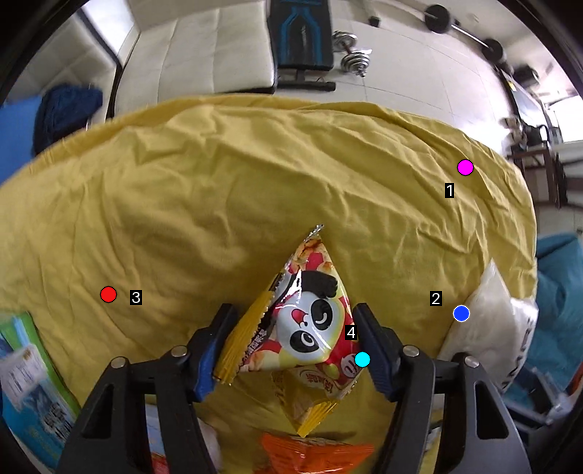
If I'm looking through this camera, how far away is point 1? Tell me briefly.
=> I'd estimate 0.122 m.
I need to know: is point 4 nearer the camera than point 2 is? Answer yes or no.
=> Yes.
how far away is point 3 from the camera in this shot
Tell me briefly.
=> Looks like 0.102 m.
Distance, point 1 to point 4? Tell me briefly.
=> It comes to 0.151 m.
